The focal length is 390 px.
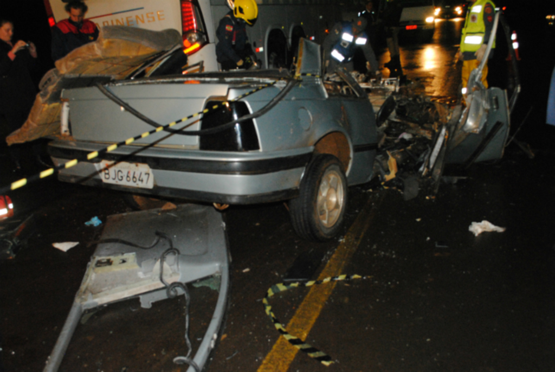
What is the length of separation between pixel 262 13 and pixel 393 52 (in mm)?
5517

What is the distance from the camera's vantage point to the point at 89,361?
224 cm

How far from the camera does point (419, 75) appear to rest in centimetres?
1146

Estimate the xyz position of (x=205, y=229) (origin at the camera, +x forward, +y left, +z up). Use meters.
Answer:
(3.23, 0.60, -0.36)

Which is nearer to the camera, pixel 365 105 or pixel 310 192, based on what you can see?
pixel 310 192

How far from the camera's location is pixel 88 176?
3.07m

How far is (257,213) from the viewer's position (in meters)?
4.16

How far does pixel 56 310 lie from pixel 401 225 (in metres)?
3.00

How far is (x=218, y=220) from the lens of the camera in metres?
3.36

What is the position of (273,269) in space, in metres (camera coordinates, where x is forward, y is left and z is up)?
(3.09, 0.03, -0.66)

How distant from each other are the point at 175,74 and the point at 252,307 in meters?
2.31

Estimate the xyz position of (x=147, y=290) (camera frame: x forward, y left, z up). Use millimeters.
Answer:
(2605, 873, -702)

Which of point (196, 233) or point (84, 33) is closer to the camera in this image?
point (196, 233)

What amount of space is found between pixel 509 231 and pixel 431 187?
1.10 m

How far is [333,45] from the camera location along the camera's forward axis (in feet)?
23.6

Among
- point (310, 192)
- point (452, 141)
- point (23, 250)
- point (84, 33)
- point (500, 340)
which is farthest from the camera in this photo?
point (84, 33)

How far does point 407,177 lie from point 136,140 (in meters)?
3.08

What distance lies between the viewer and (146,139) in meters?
2.80

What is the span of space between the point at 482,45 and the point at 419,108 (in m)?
2.57

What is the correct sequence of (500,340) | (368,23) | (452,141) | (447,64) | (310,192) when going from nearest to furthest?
(500,340), (310,192), (452,141), (368,23), (447,64)

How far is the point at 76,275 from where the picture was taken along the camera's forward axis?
3150 millimetres

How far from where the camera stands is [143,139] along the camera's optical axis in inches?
111

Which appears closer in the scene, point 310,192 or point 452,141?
point 310,192
